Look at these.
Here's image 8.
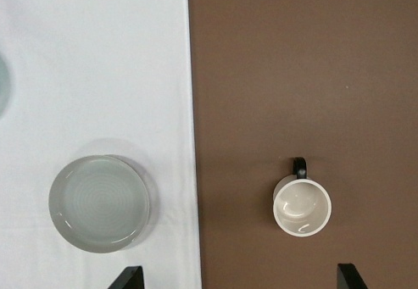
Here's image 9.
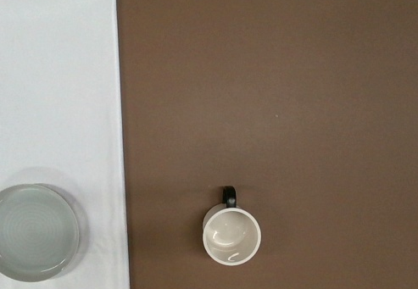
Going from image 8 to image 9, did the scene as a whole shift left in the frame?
yes
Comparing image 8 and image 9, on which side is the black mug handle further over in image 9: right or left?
left
